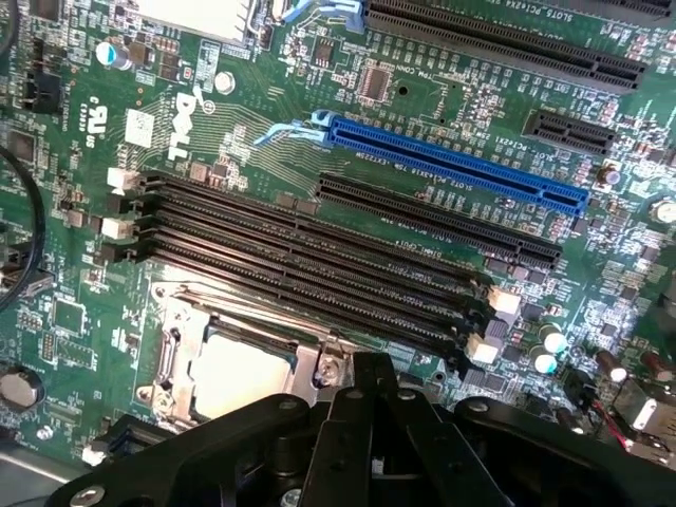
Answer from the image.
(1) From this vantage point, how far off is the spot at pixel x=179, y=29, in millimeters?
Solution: 153 mm.
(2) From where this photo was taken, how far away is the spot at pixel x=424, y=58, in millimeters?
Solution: About 143 mm from the camera.
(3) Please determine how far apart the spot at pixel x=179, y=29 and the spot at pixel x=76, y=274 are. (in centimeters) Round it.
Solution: roughly 12 cm
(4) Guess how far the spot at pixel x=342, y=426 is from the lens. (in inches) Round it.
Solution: About 4 in.
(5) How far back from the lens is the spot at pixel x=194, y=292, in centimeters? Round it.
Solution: Around 18 cm.
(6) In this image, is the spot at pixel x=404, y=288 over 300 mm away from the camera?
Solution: Nope
